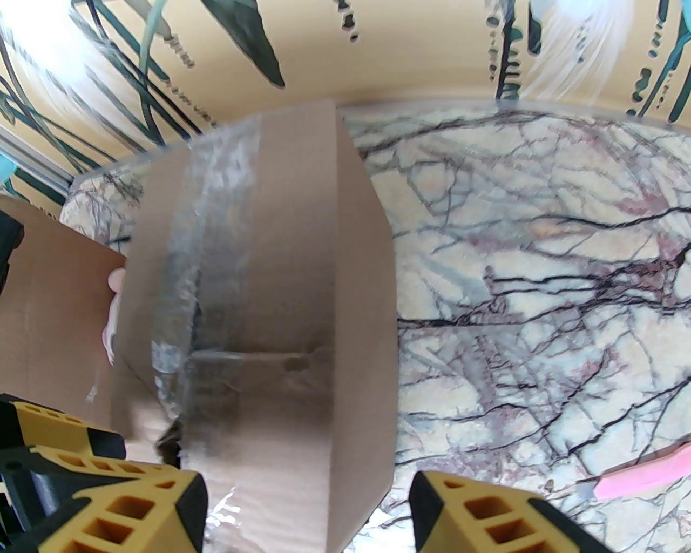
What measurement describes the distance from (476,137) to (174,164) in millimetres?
290

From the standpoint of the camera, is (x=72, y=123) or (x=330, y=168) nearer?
(x=330, y=168)

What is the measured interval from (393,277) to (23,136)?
67.6 centimetres

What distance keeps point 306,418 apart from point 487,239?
24.0cm

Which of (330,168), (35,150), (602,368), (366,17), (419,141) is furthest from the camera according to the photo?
(35,150)

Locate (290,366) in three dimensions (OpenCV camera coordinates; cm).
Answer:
(-0.8, 3.4, 14.2)

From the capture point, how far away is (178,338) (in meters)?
0.168

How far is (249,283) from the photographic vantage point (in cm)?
16.1

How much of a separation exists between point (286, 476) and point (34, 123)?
2.134ft

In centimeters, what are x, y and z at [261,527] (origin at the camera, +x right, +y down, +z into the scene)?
(-2.0, 10.2, 12.2)

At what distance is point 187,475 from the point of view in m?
0.079

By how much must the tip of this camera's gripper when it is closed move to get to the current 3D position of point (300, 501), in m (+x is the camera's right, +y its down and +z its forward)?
(-0.006, 0.037, 0.032)

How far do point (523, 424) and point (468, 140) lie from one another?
274 mm

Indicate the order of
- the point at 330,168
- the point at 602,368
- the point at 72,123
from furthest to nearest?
1. the point at 72,123
2. the point at 602,368
3. the point at 330,168

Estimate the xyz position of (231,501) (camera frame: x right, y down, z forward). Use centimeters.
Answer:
(-3.4, 9.4, 13.0)

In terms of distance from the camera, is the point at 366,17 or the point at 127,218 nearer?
the point at 366,17

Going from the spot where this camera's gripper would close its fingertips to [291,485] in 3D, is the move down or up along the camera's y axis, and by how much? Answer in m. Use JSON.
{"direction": "down", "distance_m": 0.032}

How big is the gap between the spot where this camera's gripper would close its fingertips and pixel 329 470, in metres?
0.042

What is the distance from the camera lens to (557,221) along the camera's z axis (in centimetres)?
27.1

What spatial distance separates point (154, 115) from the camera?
43.9 cm

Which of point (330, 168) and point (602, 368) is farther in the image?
point (602, 368)

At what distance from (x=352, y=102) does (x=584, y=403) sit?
399 mm

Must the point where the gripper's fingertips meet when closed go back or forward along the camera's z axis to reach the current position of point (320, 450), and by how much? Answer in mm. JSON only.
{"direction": "forward", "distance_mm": 38}

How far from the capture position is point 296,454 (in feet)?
0.426

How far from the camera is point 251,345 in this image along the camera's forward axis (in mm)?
151

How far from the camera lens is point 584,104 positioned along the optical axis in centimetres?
28.8

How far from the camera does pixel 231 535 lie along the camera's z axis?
0.124m
